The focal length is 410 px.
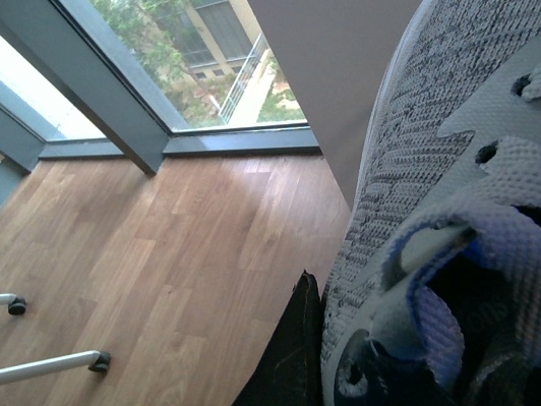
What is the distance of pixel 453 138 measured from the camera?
0.257 feet

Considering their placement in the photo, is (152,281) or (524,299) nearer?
(524,299)

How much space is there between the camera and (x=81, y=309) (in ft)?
4.092

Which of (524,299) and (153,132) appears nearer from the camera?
(524,299)

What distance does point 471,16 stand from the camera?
0.299 ft

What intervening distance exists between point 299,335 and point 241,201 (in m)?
1.159

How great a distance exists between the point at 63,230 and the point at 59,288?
0.906 feet

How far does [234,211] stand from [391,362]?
3.813 ft

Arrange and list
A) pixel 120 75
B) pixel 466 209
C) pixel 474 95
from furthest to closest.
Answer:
pixel 120 75, pixel 474 95, pixel 466 209

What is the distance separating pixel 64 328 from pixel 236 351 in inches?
23.93

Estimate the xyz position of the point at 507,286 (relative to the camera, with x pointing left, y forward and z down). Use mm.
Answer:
(-38, 64, 13)

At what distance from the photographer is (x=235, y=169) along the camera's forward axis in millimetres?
1330

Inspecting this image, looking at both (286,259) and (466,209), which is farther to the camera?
(286,259)

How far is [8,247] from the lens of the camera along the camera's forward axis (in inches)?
64.43

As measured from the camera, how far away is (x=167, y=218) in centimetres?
133.0

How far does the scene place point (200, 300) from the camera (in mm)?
1079

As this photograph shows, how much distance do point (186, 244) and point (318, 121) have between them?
0.728 metres

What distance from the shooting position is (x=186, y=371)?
0.974 metres

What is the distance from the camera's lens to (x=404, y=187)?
8.2 centimetres

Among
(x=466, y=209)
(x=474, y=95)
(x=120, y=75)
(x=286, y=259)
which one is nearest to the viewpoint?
(x=466, y=209)

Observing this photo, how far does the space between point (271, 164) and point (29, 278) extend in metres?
0.950

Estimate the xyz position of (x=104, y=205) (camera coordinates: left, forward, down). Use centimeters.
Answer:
(61.9, 153.2, 0.7)

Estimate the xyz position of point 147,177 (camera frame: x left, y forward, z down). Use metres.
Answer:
(0.453, 1.518, -0.094)
